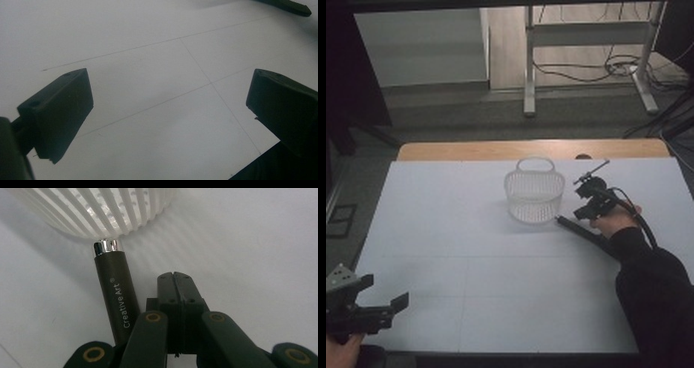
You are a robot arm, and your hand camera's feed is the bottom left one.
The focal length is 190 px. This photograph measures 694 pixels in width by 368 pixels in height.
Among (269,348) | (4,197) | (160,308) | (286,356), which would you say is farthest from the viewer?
(4,197)

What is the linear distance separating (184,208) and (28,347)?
0.465ft

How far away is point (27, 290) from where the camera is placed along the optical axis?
128mm

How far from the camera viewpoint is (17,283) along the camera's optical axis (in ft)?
0.424

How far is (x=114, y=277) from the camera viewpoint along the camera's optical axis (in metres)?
0.104

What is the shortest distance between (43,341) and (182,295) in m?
0.103

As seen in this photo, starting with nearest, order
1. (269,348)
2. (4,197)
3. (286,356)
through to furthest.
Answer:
(286,356) → (269,348) → (4,197)

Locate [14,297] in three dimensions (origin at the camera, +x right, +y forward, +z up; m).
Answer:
(-0.101, 0.128, -0.014)

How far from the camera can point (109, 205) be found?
85 mm

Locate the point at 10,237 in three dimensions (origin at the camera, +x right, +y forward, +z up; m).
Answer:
(-0.110, 0.135, 0.030)

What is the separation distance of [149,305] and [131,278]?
43mm

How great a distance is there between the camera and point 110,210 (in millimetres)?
89

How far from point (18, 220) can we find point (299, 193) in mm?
204

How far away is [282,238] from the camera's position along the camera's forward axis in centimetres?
12.5

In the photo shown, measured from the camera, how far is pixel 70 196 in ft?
0.247

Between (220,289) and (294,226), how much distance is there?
6.6cm

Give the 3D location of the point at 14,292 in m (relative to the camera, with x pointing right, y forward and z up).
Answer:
(-0.102, 0.128, -0.010)

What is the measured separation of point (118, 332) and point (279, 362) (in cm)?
7.4

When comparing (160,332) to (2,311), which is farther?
(2,311)

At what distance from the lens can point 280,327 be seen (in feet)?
0.379

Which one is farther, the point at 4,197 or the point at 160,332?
the point at 4,197

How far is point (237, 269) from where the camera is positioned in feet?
0.403
